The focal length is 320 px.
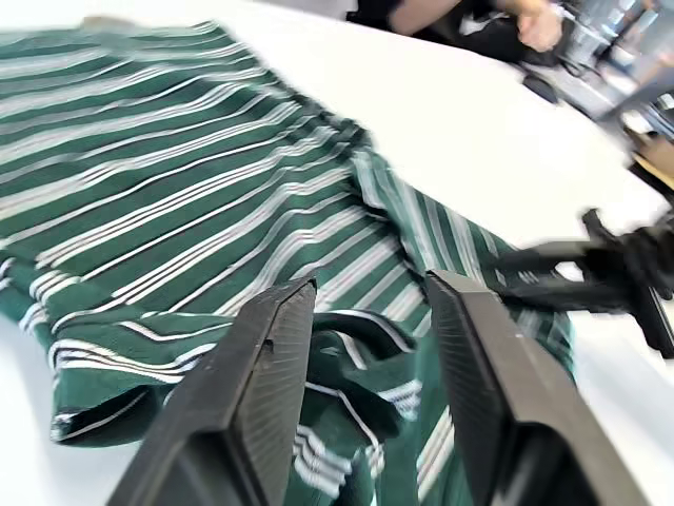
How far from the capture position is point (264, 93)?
32.0cm

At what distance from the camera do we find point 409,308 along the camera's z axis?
0.743 feet

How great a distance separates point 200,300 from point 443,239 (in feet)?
0.653

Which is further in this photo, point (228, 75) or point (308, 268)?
point (228, 75)

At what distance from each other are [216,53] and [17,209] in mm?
268

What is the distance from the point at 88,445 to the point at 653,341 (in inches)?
11.21

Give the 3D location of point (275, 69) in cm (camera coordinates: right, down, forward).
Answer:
(-8.3, -23.2, 36.7)

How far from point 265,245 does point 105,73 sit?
0.213m

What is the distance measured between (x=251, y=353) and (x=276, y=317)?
0.011 metres

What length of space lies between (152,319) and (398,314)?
0.475ft

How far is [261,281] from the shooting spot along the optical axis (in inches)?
7.69

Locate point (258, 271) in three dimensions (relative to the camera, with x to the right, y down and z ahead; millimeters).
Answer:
(-56, 0, 200)

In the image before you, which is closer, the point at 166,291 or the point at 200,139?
the point at 166,291

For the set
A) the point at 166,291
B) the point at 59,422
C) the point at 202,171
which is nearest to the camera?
the point at 59,422

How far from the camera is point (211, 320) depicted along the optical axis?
0.155 metres

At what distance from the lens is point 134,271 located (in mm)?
172

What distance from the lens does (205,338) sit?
0.470 ft

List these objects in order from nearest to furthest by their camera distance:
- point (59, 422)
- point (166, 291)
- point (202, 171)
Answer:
point (59, 422)
point (166, 291)
point (202, 171)

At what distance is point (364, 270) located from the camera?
233 mm

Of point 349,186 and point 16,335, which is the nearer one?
point 16,335

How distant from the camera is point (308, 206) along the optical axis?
24.8 centimetres

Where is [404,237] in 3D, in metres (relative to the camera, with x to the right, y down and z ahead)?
(0.047, -0.027, 0.261)

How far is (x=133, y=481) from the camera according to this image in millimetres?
47
